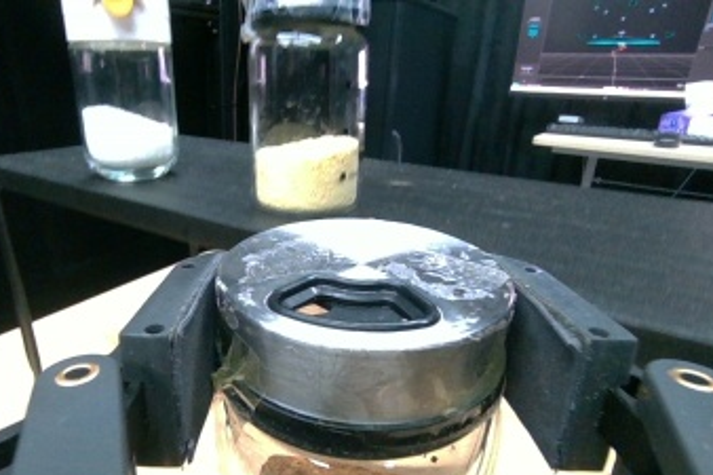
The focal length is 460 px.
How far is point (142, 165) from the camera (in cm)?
28.8
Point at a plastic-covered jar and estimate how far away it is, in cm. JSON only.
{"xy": [309, 45], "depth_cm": 19.9}
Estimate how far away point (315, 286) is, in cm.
8.1
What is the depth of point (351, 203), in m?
0.241
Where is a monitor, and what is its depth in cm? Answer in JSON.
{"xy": [604, 47], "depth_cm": 144.1}
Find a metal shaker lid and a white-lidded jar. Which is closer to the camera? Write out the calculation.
Metal shaker lid: at (365, 302), depth ≈ 7.8 cm
White-lidded jar: at (117, 28), depth ≈ 25.1 cm
Comparison: 7.8 < 25.1
Answer: metal shaker lid
